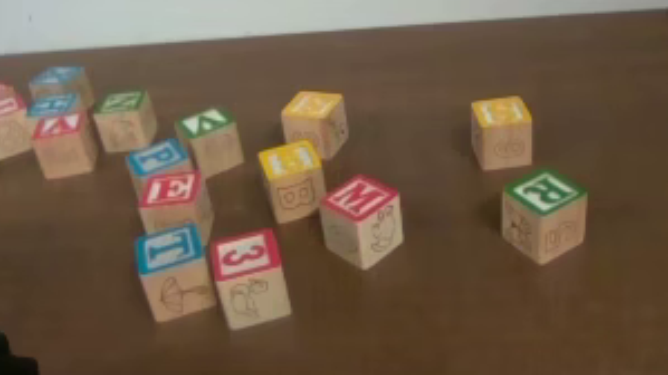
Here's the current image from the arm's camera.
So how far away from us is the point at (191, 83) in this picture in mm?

I'd say 575 millimeters.

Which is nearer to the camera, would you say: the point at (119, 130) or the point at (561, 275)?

Going with the point at (561, 275).

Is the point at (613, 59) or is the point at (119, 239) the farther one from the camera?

Farther: the point at (613, 59)

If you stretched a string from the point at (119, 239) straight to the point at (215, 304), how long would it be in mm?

Close to 87 millimeters.

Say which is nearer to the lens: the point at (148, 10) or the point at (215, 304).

The closer one is the point at (215, 304).

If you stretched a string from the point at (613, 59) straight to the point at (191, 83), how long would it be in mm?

Looks like 325 millimeters.

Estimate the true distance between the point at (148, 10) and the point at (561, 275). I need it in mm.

roughly 438 millimeters

